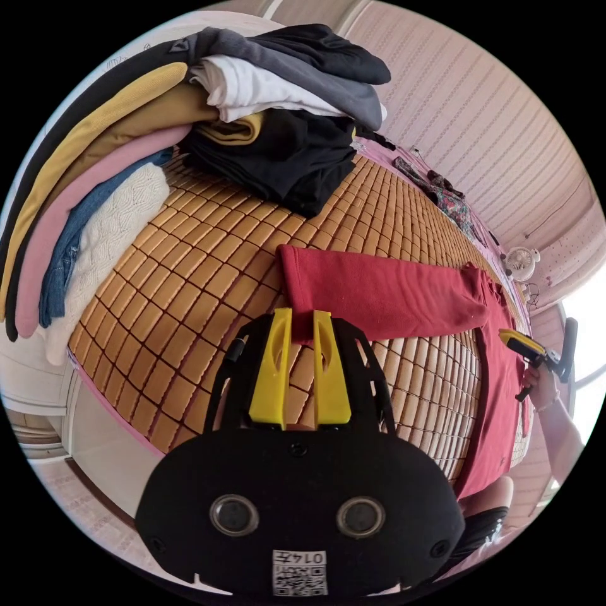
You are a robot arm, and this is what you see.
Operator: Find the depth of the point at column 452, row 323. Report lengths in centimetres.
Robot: Approximately 24.9 cm.
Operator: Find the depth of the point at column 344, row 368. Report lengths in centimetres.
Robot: Approximately 8.2 cm.
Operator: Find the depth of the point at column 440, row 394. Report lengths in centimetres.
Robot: Approximately 21.4 cm.
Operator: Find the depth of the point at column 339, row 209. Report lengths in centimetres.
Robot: Approximately 29.6 cm.
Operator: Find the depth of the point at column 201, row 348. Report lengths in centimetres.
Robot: Approximately 15.8 cm.
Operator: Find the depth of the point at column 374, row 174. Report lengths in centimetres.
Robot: Approximately 43.1 cm.
